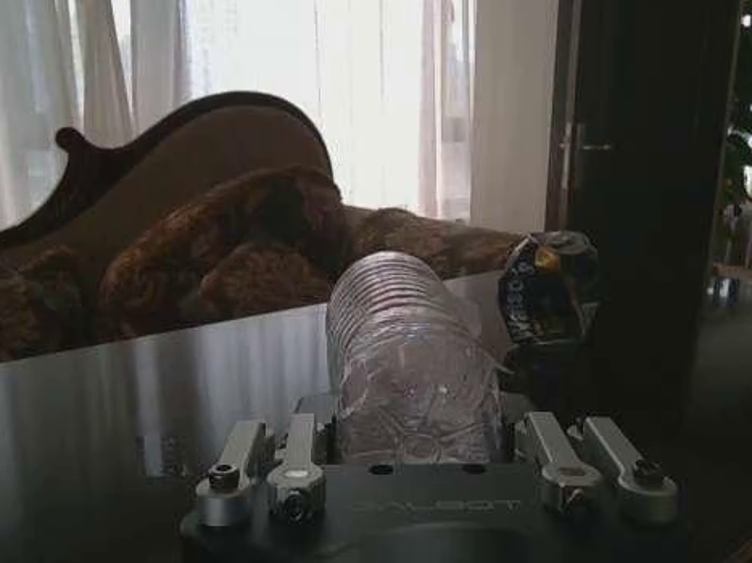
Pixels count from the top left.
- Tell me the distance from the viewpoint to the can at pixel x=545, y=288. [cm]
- 53.5 cm.
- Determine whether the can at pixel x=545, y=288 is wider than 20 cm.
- Nope.
